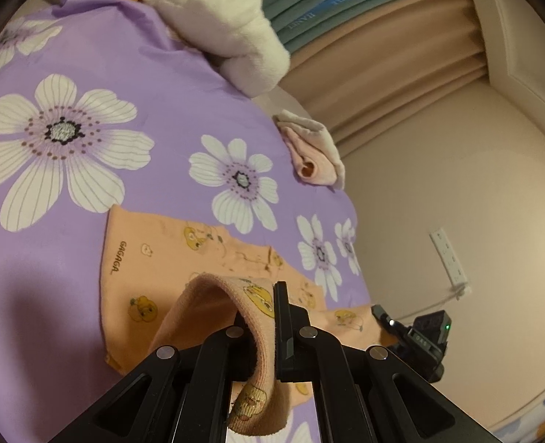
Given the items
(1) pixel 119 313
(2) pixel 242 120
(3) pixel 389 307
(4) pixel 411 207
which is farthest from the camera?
(4) pixel 411 207

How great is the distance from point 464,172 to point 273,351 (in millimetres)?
1570

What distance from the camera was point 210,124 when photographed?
1.419 ft

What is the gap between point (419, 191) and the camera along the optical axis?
1.188 meters

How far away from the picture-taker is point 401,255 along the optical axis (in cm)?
112.4

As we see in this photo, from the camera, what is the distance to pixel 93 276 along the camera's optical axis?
14.0 cm

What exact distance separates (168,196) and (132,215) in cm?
7.7

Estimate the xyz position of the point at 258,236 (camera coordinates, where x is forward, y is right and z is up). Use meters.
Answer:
(0.395, -0.024, -0.026)

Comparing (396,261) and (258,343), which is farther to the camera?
(396,261)

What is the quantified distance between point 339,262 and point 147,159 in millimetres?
607

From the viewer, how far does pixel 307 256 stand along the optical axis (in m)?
0.509

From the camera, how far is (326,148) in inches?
25.51

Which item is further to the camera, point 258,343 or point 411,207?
point 411,207

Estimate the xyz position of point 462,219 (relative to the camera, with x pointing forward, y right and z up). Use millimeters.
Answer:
(951, 1078, 26)

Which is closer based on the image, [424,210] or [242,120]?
[242,120]

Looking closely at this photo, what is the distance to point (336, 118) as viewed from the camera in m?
1.408

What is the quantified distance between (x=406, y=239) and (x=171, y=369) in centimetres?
135.2

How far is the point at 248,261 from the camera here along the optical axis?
31.9cm

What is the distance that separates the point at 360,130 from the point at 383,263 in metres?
0.971

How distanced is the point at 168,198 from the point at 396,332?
0.374 meters

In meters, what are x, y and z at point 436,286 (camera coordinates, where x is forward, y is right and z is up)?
(0.925, 0.862, -0.333)

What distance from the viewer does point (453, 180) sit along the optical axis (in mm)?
1053

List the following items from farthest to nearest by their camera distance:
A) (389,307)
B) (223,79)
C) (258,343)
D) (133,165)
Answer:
(389,307) → (223,79) → (133,165) → (258,343)
